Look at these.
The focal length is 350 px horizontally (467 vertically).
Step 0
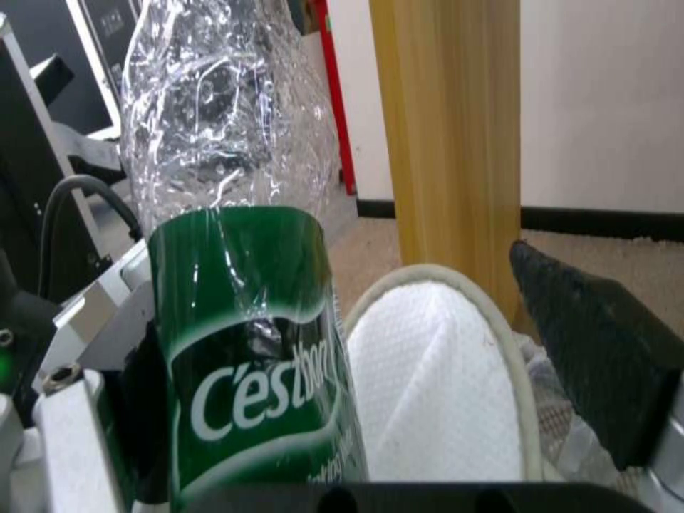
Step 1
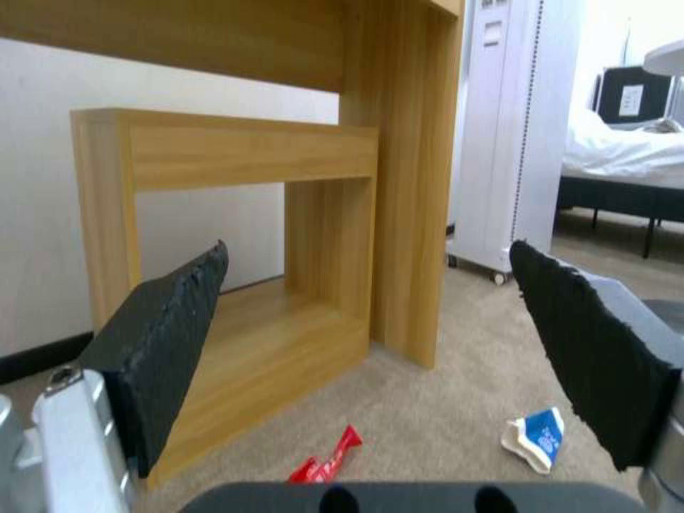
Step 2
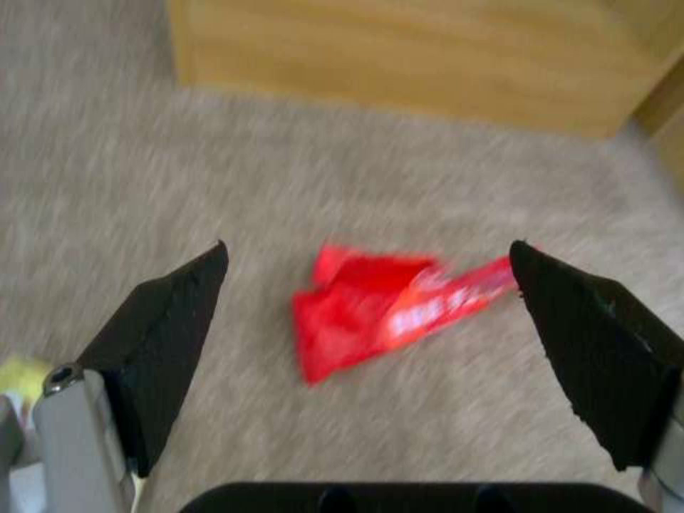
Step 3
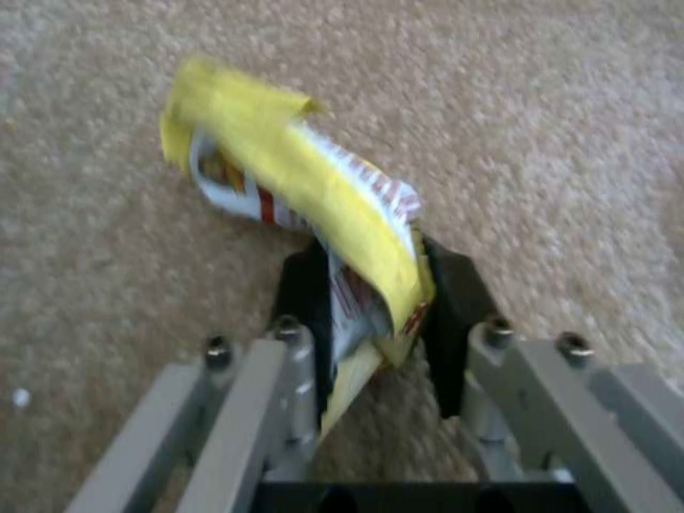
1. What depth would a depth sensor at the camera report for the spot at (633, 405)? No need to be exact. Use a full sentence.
The z-distance from the camera to the spot at (633, 405) is 0.06 m.
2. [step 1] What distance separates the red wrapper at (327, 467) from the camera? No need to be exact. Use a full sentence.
Relative to the camera, the red wrapper at (327, 467) sits at a depth of 0.61 m.
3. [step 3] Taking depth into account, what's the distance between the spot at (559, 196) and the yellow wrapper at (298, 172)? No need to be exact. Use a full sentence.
The real-world distance between the spot at (559, 196) and the yellow wrapper at (298, 172) is approximately 0.11 m.
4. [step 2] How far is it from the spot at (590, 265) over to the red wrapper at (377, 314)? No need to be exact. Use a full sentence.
The 3D distance between the spot at (590, 265) and the red wrapper at (377, 314) comes to 0.26 m.
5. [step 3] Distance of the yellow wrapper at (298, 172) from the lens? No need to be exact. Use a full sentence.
The z-distance from the camera to the yellow wrapper at (298, 172) is 0.10 m.
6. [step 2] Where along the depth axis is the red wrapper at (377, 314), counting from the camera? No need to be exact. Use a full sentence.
From the look of it, the red wrapper at (377, 314) is 0.24 m from the camera.
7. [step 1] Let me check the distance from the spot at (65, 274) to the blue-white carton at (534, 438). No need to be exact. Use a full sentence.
The direct distance between the spot at (65, 274) and the blue-white carton at (534, 438) works out to 1.13 m.
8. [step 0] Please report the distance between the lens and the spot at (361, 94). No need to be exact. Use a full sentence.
The distance between the lens and the spot at (361, 94) is 0.99 m.
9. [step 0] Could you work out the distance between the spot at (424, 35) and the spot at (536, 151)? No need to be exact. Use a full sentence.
The Euclidean distance from the spot at (424, 35) to the spot at (536, 151) measures 0.68 m.
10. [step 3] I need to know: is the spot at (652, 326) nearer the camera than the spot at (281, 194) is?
no
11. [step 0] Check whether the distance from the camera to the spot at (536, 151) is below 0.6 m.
no
